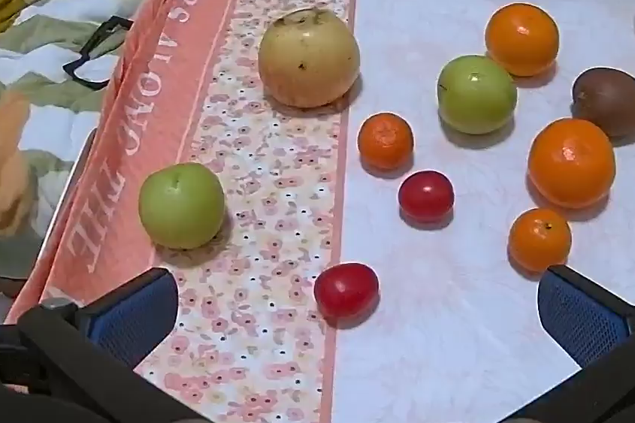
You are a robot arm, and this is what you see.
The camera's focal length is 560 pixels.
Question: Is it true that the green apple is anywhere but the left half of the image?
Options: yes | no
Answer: no

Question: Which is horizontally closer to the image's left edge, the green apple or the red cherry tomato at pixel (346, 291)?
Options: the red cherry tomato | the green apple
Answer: the green apple

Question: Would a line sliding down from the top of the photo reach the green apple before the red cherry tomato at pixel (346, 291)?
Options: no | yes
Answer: yes

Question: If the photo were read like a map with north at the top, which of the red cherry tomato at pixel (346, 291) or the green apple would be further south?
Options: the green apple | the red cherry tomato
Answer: the red cherry tomato

